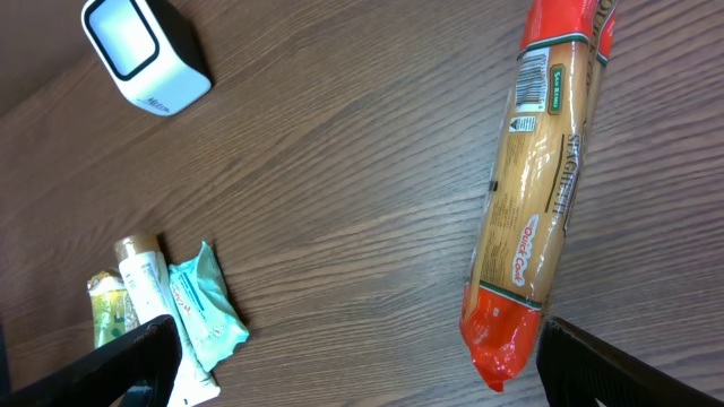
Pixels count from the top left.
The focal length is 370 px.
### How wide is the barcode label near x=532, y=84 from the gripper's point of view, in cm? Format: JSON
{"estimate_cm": 2.1}

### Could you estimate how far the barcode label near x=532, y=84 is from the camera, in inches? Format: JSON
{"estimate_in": 10.3}

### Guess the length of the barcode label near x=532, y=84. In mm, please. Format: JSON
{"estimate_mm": 44}

